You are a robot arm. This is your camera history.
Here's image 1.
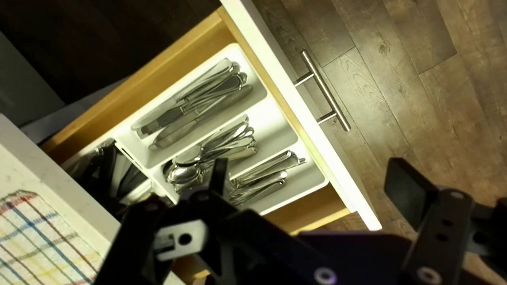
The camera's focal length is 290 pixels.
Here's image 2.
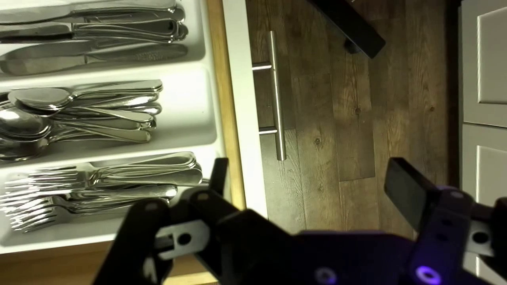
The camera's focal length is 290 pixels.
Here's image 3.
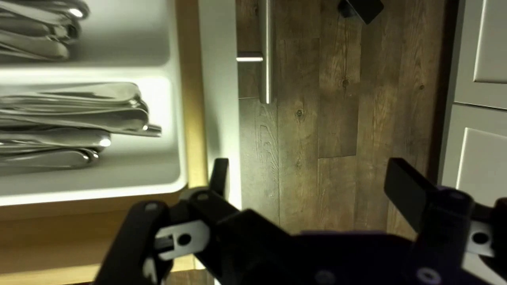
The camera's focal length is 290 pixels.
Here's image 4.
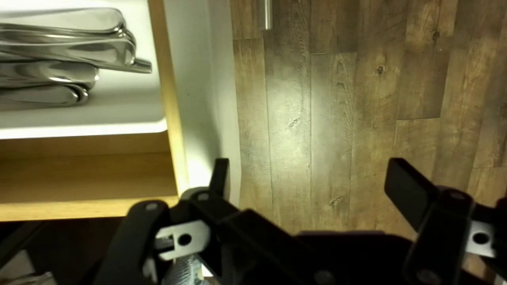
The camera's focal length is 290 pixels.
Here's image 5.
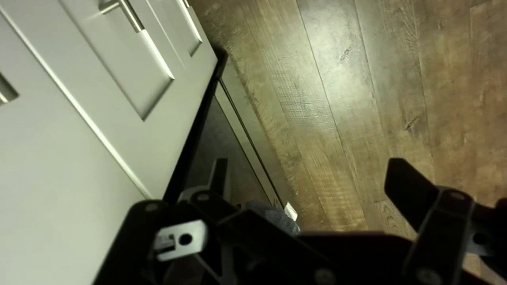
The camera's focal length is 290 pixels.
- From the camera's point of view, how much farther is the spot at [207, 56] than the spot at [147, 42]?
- About 277mm.
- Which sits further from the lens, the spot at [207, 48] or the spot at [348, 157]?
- The spot at [348, 157].
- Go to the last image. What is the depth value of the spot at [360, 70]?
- About 909mm.
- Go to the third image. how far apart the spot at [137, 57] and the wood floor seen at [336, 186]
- About 1002mm.
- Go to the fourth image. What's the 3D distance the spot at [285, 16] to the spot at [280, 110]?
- About 298mm.
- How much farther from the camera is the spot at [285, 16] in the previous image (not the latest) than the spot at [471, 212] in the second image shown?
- 784mm.
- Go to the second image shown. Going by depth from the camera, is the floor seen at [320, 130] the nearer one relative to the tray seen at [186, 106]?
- No.
